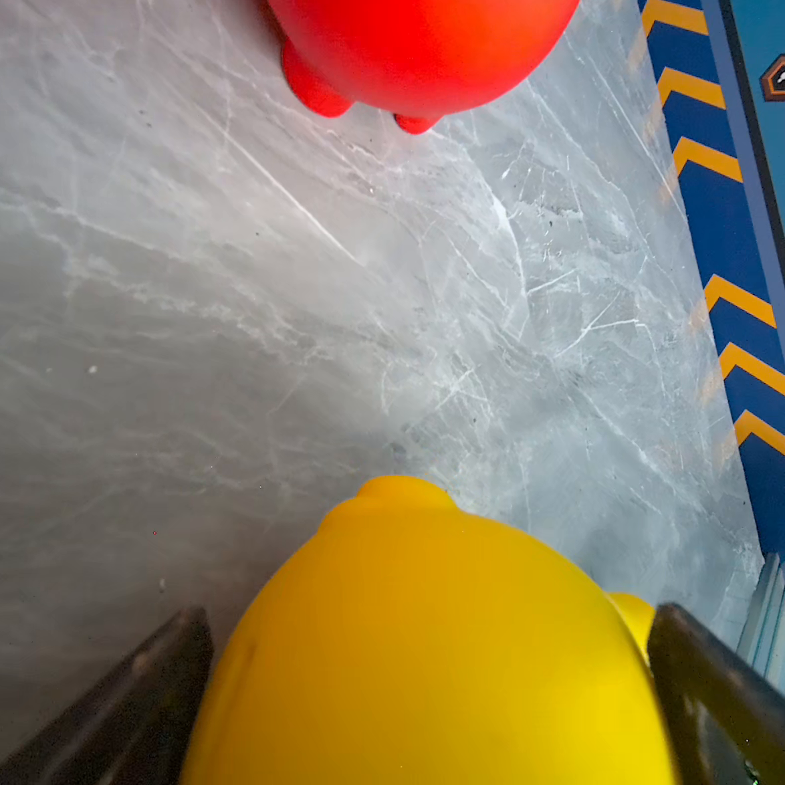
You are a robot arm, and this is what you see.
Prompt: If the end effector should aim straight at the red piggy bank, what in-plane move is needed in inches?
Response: left: 0.1, up: 4.3

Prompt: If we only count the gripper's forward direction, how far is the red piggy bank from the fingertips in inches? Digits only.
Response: 3.6

